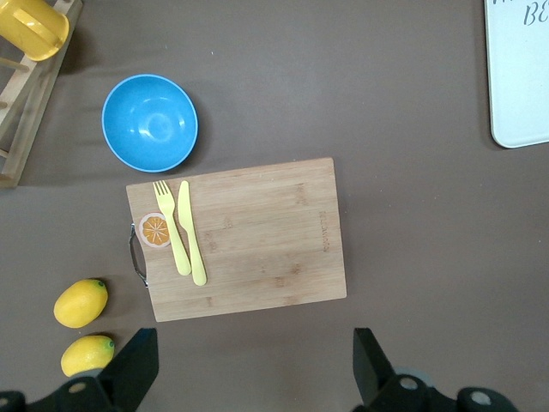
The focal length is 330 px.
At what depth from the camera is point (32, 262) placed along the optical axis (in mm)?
553

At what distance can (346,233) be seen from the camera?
1.821ft

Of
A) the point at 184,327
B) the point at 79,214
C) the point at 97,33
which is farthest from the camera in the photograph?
the point at 184,327

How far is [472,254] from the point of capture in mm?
565

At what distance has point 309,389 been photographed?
60.5 cm

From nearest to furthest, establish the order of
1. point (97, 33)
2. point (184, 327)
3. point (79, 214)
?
point (97, 33) → point (79, 214) → point (184, 327)

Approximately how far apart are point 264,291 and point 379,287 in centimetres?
19.8

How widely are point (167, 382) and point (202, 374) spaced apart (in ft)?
0.216

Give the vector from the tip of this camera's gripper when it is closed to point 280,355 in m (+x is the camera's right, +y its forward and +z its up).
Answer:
(0.015, 0.428, -0.199)

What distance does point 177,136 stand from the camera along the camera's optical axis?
19.84 inches

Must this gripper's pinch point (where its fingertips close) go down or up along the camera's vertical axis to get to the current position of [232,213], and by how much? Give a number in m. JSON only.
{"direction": "up", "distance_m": 0.056}

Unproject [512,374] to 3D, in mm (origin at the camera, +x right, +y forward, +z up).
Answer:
(433, 608, -304)

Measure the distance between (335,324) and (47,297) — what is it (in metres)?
0.500

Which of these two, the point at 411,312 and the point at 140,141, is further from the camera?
the point at 411,312

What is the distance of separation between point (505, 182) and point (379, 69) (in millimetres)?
280

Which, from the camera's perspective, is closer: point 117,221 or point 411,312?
point 117,221

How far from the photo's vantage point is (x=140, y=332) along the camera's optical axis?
0.143 m

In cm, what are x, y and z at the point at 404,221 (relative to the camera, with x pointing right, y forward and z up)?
(21.2, 55.3, -2.0)

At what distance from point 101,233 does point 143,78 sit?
0.854ft

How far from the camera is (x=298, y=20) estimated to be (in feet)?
1.623

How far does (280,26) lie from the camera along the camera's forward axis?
19.51 inches

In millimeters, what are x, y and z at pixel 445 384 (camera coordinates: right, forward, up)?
(311, 609, -324)

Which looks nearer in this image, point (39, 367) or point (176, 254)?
point (176, 254)

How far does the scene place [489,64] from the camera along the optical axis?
0.509m

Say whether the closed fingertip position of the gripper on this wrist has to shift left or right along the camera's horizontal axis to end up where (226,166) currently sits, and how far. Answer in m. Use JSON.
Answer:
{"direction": "left", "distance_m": 0.070}

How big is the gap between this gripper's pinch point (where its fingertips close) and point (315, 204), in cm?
37.9

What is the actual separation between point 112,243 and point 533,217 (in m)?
0.708
